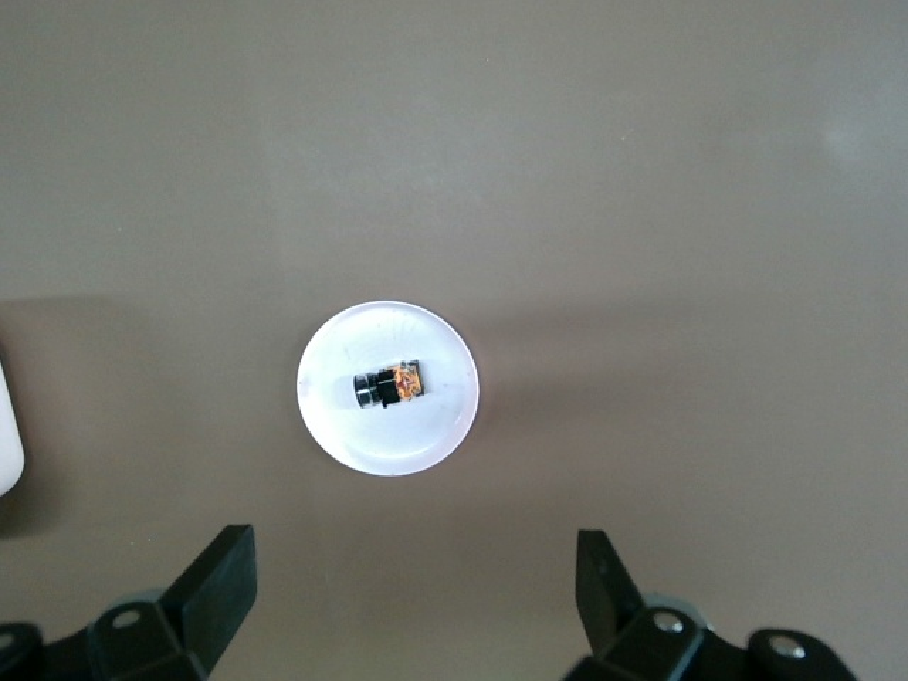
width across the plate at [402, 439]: 7.3 inches
